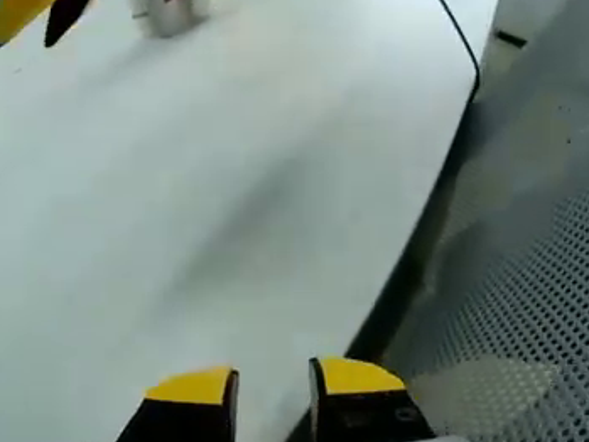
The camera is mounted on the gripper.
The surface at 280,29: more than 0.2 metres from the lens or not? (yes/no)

Yes.

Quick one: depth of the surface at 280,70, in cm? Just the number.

30.3

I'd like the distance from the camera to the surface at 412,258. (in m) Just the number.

0.201

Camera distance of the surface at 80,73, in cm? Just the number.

34.5

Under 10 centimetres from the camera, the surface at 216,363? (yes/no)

No.

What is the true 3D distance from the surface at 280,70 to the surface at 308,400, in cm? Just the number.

26.7

